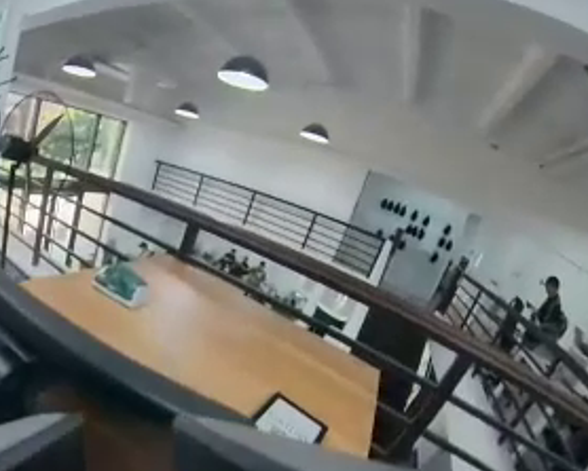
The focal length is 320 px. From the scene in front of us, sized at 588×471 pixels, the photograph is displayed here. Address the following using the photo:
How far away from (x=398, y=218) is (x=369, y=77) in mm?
2959

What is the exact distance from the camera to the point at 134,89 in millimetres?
5131

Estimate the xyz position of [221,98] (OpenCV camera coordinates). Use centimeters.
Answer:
(-136.3, -295.9, 663.5)

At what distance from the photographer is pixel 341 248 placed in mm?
7022

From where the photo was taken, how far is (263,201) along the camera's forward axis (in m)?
7.029

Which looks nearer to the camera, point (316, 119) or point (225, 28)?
point (225, 28)

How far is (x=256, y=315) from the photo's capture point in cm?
119.4

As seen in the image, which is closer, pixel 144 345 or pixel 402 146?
pixel 144 345

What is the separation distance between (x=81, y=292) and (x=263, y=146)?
6362mm

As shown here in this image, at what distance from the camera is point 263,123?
6670 mm

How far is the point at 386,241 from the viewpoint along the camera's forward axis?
685.0 cm

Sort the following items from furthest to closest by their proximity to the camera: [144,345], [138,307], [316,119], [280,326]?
[316,119]
[280,326]
[138,307]
[144,345]

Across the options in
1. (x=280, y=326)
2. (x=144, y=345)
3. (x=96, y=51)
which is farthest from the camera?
(x=96, y=51)

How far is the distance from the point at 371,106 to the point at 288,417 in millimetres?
6610

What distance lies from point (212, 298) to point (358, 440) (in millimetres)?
687

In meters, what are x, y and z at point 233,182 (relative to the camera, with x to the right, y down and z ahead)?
(-1.246, -1.160, 7.007)

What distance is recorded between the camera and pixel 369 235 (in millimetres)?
6883

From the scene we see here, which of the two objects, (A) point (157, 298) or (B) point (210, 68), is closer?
(A) point (157, 298)

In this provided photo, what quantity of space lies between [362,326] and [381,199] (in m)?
3.343

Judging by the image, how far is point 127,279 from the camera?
2.873ft

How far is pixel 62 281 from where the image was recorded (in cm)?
80.1

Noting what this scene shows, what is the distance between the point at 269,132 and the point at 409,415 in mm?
6118

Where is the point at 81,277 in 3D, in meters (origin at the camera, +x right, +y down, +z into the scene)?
(-0.675, 0.136, 0.878)
